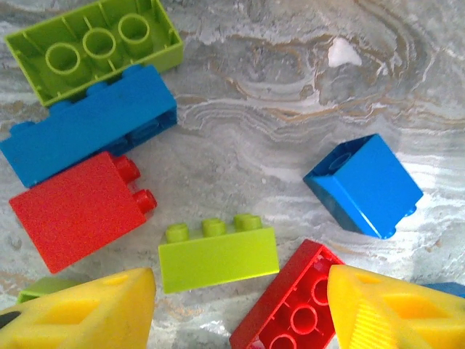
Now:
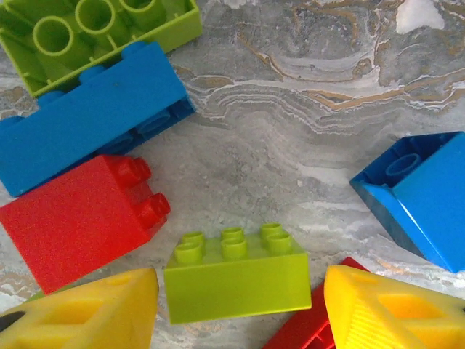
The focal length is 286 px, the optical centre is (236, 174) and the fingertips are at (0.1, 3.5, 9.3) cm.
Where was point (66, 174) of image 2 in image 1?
[74, 168]
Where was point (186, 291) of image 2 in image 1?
[178, 262]
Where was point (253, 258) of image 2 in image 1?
[231, 233]
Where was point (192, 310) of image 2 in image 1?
[184, 279]
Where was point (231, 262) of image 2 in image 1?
[213, 237]
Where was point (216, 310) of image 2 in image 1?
[203, 277]
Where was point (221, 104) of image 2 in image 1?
[198, 117]
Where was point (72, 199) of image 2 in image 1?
[78, 189]
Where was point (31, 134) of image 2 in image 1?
[45, 135]
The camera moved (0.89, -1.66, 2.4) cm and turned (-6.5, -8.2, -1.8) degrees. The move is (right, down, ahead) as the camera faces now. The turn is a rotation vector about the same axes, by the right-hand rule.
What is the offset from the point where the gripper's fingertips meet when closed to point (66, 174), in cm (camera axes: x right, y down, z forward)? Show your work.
Same point in image 1: (74, 168)
Lens distortion: small
With the camera's turn undone = (74, 168) rotated by (6.5, 8.2, 1.8) degrees = (124, 133)
Parallax in x = 124 - 66 = 58 px
Pixels from centre = 124 - 236 = -112 px
Depth = (focal length * move right - pixels from centre * move ahead) / parallax = (286 * 0.89 - (-112) * 2.4) / 58 = (254.54 - (-268.8)) / 58 = 523.34 / 58 = 9.0 cm
Right of the camera = (x - centre x) * depth / focal length = (66 - 236) * 9.0 / 286 = -5.3 cm
Down from the camera = (y - centre y) * depth / focal length = (174 - 174) * 9.0 / 286 = 0.0 cm
From the fingertips = (right, down, depth) - fingertips = (-5.3, 0.0, 9.0) - (0.1, 3.5, 9.3) = (-5.4, -3.5, -0.3) cm
Between the fingers? no
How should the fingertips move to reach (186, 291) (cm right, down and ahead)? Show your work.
Same point in image 1: (178, 262)
Lens distortion: small
With the camera's turn undone = (178, 262) rotated by (6.5, 8.2, 1.8) degrees = (219, 225)
Parallax in y = 225 - 291 = -66 px
Pixels from centre = 225 - 174 = 51 px
Depth = (focal length * move down - pixels from centre * move ahead) / parallax = (286 * (-1.66) - 51 * 2.4) / (-66) = (-474.76 - 122.4) / (-66) = -597.16 / (-66) = 9.0 cm
Right of the camera = (x - centre x) * depth / focal length = (186 - 236) * 9.0 / 286 = -1.6 cm
Down from the camera = (y - centre y) * depth / focal length = (291 - 174) * 9.0 / 286 = 3.7 cm
From the fingertips = (right, down, depth) - fingertips = (-1.6, 3.7, 9.0) - (0.1, 3.5, 9.3) = (-1.7, 0.2, -0.3) cm
Between the fingers? yes
